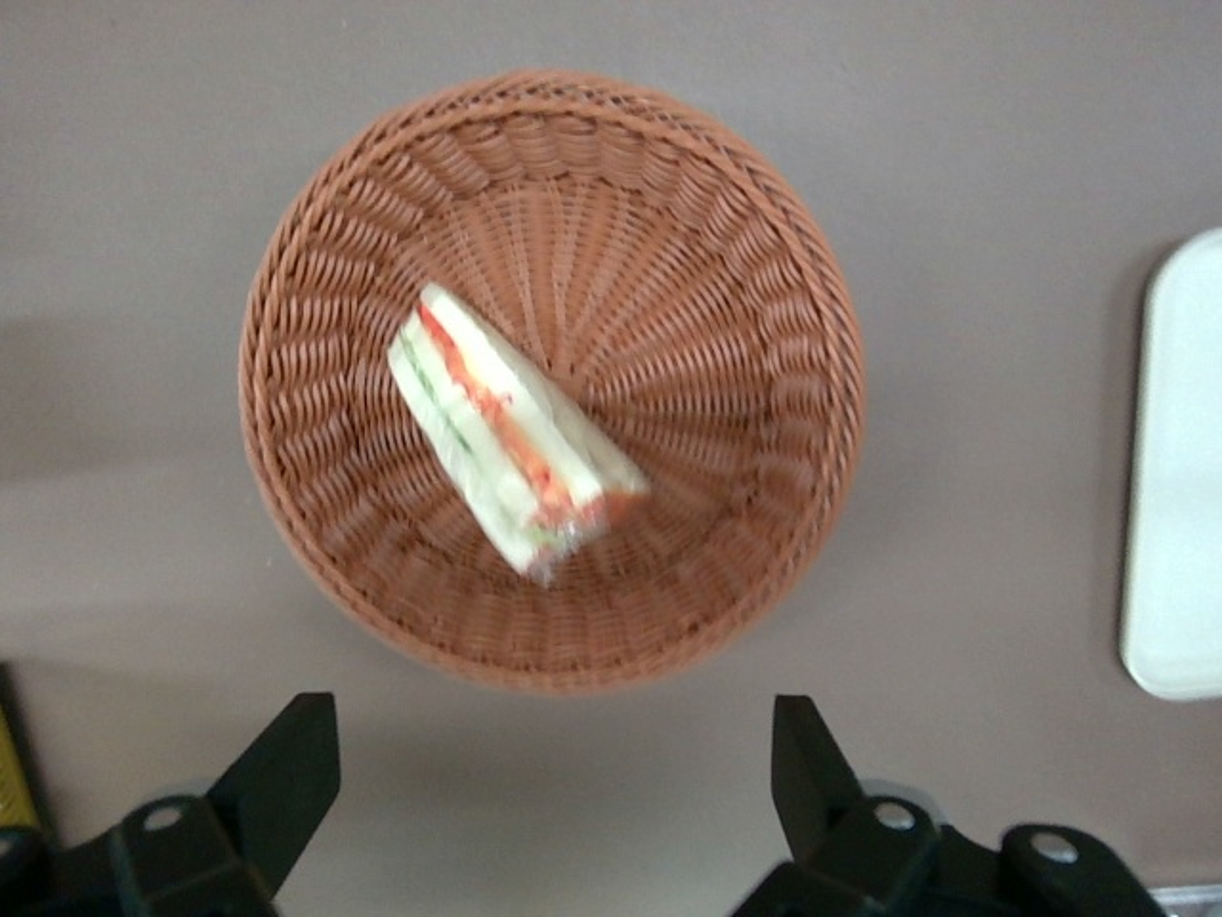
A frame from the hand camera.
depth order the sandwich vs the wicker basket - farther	the wicker basket
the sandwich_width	5.9 centimetres
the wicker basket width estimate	28.8 centimetres
